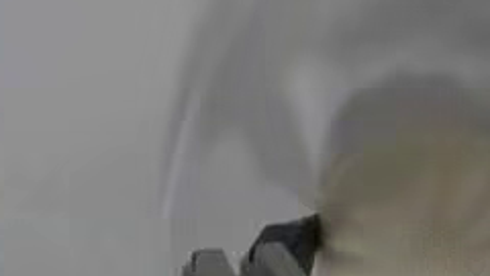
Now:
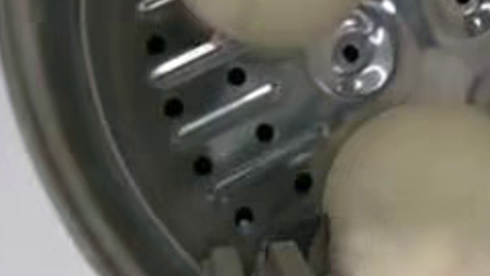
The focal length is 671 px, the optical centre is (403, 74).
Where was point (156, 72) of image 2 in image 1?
out of view
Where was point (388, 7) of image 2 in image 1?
out of view
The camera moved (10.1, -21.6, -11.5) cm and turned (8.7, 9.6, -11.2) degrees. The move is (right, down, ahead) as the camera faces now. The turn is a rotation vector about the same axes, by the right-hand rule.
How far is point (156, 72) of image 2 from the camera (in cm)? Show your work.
Match in image 1: out of view, so can't triangulate
Depth by eye ≈ 23.5 cm
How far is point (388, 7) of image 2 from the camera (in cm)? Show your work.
Match in image 1: out of view, so can't triangulate
Depth by eye ≈ 25.8 cm
